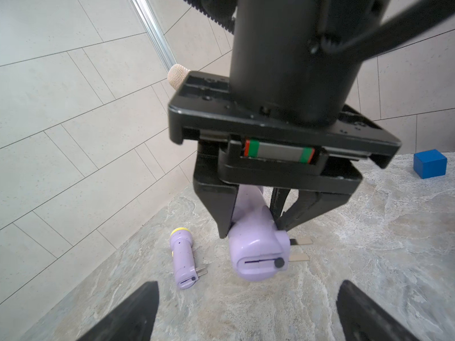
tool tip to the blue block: 34.7 centimeters
